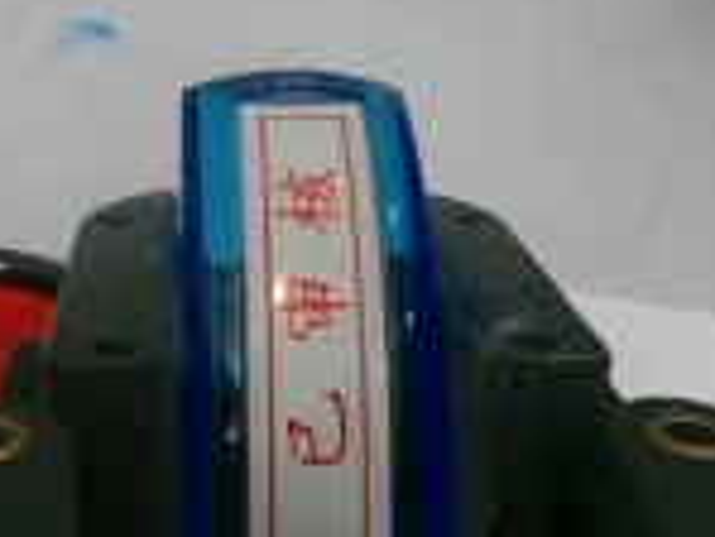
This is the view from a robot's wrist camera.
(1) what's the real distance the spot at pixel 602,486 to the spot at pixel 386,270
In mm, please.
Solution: 28 millimetres
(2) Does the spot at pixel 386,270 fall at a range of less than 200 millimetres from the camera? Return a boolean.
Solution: true
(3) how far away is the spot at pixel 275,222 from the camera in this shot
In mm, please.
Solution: 98 millimetres
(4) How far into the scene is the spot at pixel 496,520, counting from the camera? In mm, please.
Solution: 88 millimetres
